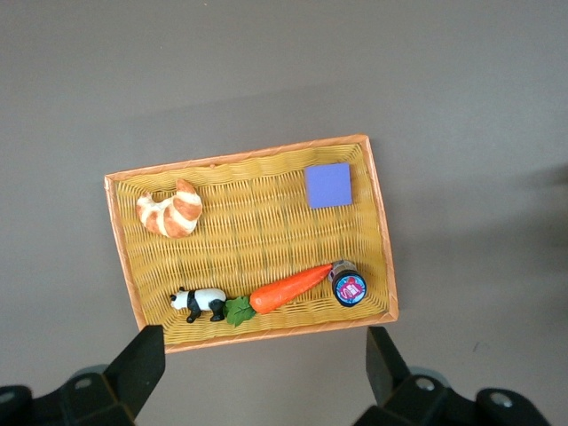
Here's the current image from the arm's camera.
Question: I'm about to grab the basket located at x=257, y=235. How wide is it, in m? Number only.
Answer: 0.278

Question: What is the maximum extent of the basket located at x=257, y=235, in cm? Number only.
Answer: 39.6

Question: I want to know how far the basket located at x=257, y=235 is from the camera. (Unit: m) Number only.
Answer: 0.565

